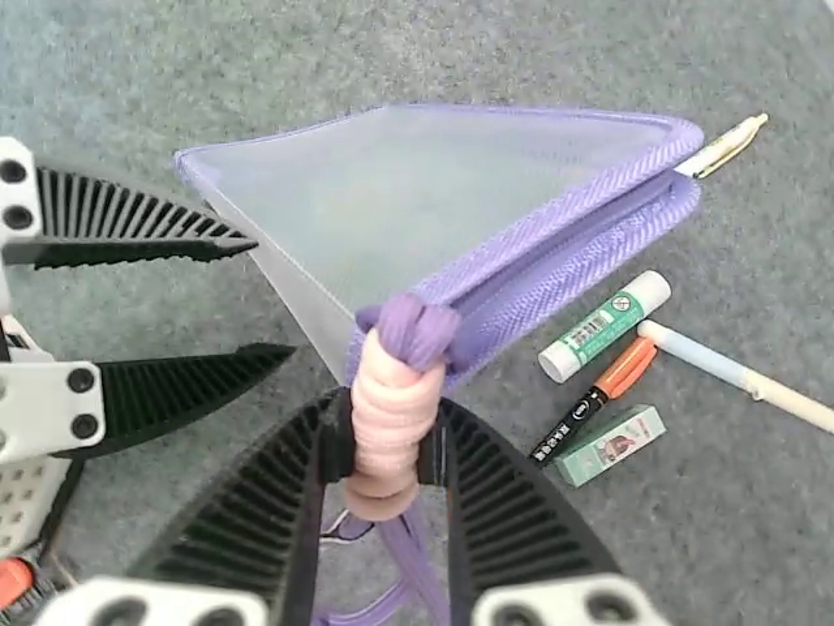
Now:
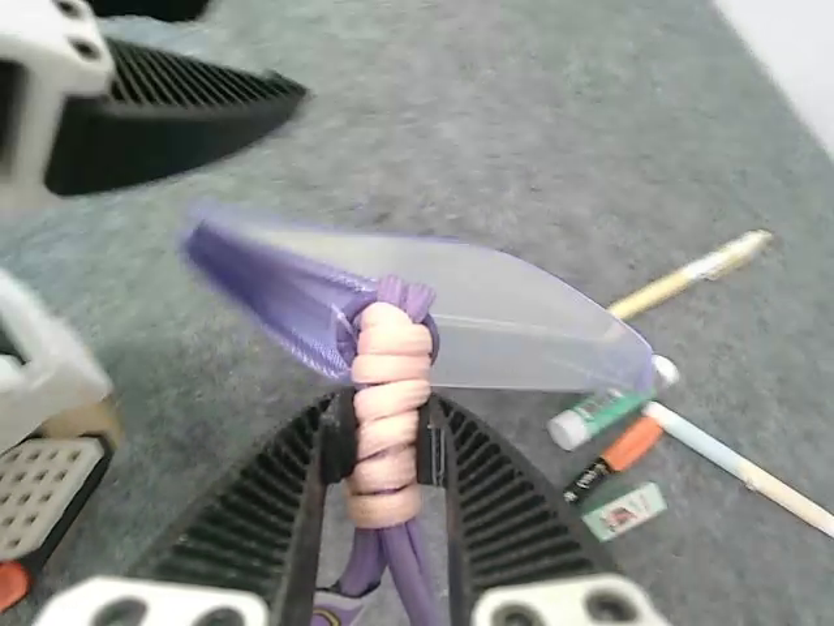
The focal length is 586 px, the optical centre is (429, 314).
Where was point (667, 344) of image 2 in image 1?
[660, 256]
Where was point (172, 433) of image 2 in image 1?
hidden
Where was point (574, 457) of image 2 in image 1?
[566, 387]
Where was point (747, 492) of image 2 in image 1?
[753, 402]
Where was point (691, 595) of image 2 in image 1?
[697, 512]
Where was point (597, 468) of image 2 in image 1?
[592, 398]
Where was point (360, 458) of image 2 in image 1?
moved
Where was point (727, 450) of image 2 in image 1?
[729, 362]
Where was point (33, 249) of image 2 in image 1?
out of view
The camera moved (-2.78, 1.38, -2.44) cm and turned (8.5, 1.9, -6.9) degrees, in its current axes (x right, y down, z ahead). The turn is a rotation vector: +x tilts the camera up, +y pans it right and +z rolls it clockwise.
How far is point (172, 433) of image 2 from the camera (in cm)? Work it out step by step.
Match in image 1: hidden, so can't triangulate
Depth by eye: about 30.4 cm
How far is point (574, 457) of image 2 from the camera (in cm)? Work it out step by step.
Match in image 1: (566, 387)
Lens distortion: small
Without the rotation = (566, 387) rotated by (-8.5, -1.9, 6.9) degrees = (534, 492)
Disparity in x = 534 - 574 = -40 px
Pixels from centre = 534 - 429 = 105 px
Depth = (focal length * move right - pixels from centre * move ahead) / disparity = (586 * (-2.78) - 105 * (-2.44)) / (-40) = (-1629.08 - (-256.2)) / (-40) = -1372.88 / (-40) = 34.3 cm
